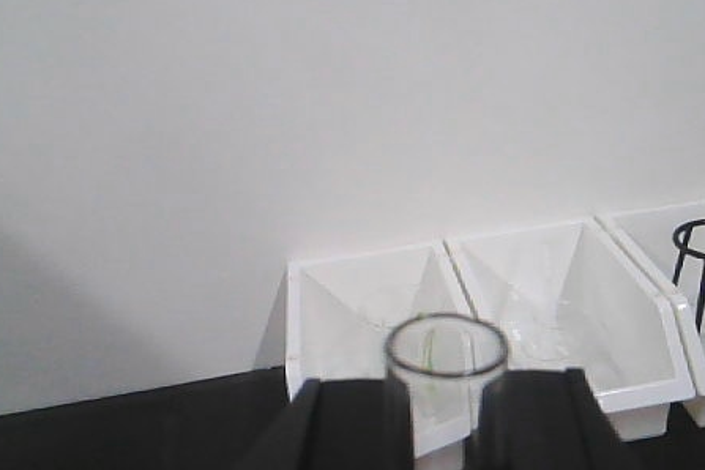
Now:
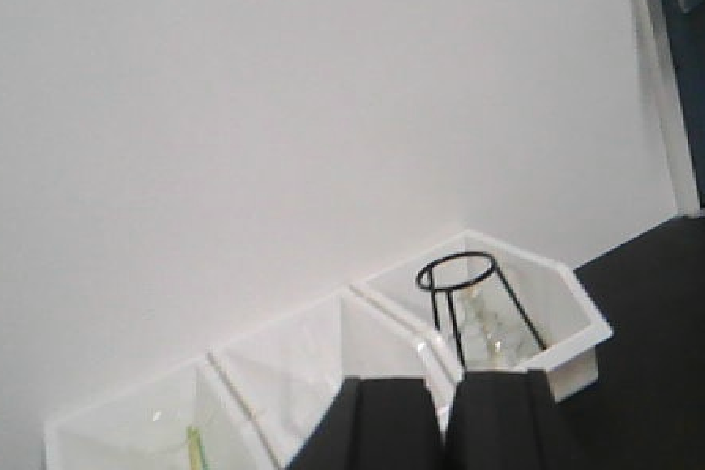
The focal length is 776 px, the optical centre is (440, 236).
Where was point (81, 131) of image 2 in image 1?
out of view
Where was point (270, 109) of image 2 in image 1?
[577, 17]
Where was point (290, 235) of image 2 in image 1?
[554, 151]
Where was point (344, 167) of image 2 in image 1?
[630, 96]
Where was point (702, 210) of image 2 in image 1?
out of view
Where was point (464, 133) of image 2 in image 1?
out of view
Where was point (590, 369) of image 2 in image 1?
out of view
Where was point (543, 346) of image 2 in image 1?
out of view
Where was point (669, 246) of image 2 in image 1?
out of view
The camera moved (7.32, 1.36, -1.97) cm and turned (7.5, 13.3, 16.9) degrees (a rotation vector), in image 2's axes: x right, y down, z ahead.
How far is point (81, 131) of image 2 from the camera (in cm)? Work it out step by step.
Same point in image 1: out of view, so can't triangulate
Depth by eye ≈ 68.5 cm
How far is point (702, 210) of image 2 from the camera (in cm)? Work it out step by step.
Same point in image 1: out of view, so can't triangulate
Depth by eye ≈ 103.0 cm
